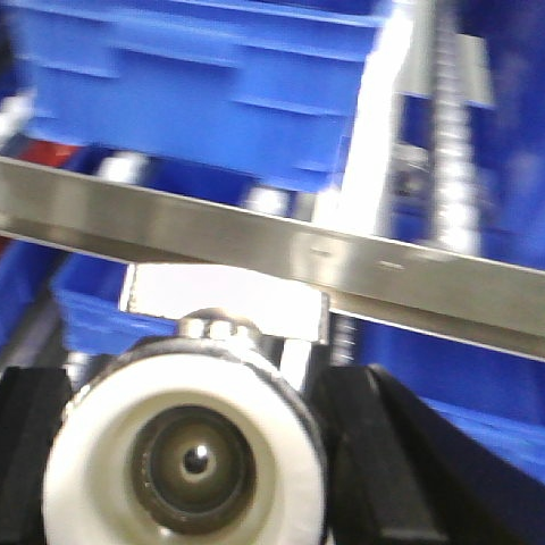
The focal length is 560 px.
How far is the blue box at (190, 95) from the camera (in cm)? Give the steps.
True size ≈ 29.3 cm
Endpoints: (36, 95), (357, 95)
Apparent size = 357 - 36 = 321 px
Distance from the camera = focal length × true size / apparent size = 560 × 29.3 / 321 = 51.1 cm
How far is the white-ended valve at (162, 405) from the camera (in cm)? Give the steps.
True size ≈ 4.0 cm
Endpoints: (68, 405), (306, 406)
Apparent size = √((306 - 68)² + (406 - 405)²) = 238 px
Distance from the camera = focal length × true size / apparent size = 560 × 4.0 / 238 = 9.4 cm
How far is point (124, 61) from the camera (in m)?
0.492
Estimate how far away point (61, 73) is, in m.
0.516
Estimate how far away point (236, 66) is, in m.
0.465
